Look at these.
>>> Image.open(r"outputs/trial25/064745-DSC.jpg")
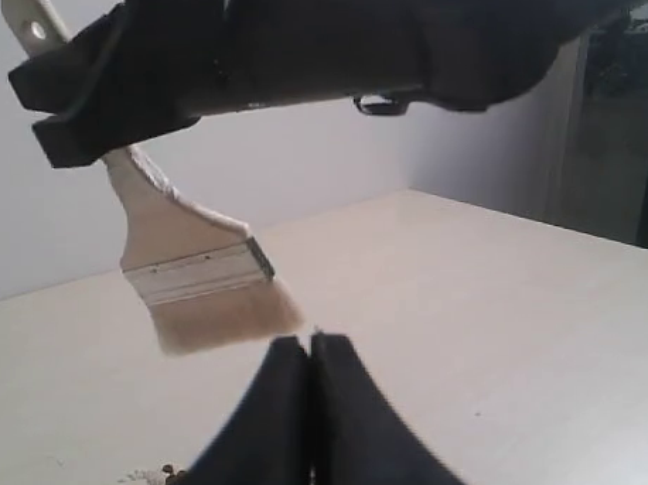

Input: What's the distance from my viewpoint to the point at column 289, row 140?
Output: Roughly 35.5 inches.
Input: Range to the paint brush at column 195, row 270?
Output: Roughly 13.7 inches.
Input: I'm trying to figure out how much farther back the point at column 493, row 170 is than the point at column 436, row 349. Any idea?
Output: Roughly 24.8 inches.
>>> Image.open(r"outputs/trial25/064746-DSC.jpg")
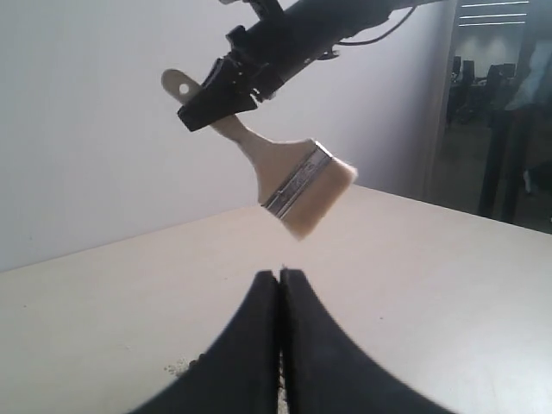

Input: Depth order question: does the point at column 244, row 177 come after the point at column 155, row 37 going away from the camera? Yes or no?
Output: Yes.
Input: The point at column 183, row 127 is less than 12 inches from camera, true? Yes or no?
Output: No.
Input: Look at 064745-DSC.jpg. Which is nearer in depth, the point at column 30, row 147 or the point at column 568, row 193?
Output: The point at column 30, row 147.
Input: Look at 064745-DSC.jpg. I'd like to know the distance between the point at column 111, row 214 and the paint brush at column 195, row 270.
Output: Roughly 17.7 inches.
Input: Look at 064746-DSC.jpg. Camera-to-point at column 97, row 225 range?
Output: Roughly 28.0 inches.
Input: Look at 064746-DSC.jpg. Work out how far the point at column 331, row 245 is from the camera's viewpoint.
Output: Roughly 28.6 inches.
